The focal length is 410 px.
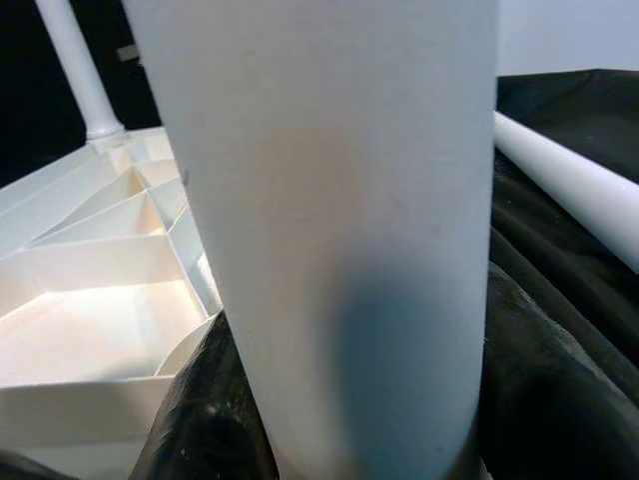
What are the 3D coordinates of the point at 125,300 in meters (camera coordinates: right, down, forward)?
(-0.121, 0.040, 0.250)

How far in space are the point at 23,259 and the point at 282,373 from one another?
28.1 cm

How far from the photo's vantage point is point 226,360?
0.062 meters

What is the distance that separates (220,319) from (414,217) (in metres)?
0.040

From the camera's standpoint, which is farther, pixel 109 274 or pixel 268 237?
pixel 109 274

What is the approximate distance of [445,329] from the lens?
0.054m

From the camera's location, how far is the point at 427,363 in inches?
2.12

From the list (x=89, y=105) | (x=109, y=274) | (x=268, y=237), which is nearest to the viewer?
(x=268, y=237)

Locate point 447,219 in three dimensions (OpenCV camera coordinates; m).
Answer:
(0.016, -0.002, 0.052)

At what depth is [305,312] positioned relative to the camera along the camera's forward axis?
0.053 m

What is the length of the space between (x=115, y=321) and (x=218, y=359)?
0.204 m

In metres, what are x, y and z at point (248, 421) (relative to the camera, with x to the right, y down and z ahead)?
(-0.011, 0.027, 0.058)

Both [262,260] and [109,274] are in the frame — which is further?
[109,274]

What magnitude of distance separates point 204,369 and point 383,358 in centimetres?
2.7

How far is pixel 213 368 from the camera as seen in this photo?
0.061 metres

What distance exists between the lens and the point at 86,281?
26.4 centimetres

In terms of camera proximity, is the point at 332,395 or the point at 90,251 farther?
the point at 90,251

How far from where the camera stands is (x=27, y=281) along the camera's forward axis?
0.856 ft

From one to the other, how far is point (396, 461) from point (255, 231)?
38mm

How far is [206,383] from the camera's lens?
59 mm

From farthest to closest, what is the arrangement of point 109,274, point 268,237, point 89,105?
1. point 89,105
2. point 109,274
3. point 268,237

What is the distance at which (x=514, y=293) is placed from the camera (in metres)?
0.066
